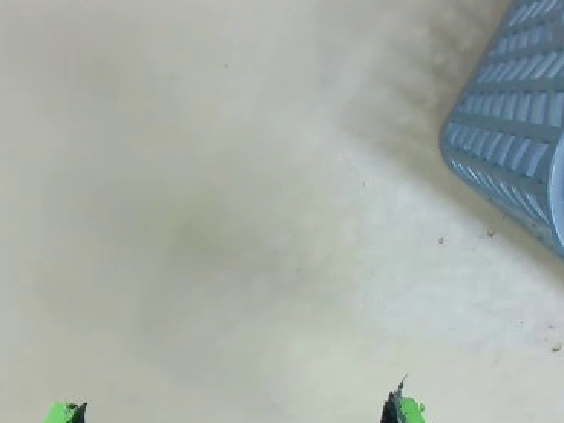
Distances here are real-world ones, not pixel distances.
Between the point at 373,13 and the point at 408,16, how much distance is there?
0.054 ft

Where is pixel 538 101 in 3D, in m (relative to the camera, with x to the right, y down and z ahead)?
(0.079, -0.035, 0.157)

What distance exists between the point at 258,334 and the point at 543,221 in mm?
162

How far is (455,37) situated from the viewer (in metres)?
0.24

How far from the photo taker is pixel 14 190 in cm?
24.6

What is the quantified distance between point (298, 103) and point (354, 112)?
0.03m

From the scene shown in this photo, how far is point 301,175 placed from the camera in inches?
9.91

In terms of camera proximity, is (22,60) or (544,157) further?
(22,60)

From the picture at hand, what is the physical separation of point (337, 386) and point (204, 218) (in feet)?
0.36

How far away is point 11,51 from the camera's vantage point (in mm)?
233

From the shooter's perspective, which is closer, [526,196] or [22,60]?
[526,196]

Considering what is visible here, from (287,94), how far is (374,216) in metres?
0.07

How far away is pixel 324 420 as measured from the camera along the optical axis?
0.28m

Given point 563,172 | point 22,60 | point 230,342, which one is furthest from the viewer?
point 230,342

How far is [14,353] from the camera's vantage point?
0.26 meters

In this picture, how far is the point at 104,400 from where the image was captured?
0.27m

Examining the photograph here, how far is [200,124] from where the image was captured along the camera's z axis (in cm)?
24.5

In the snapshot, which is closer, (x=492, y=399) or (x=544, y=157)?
(x=544, y=157)

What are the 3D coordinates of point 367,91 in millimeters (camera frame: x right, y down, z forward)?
(39, -55, 245)

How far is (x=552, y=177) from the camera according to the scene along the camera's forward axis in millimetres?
127

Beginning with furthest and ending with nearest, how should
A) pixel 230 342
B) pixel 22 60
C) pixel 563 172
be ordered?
pixel 230 342 > pixel 22 60 > pixel 563 172

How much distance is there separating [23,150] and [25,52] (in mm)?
47

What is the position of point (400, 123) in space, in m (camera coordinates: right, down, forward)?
(0.055, -0.041, 0.249)
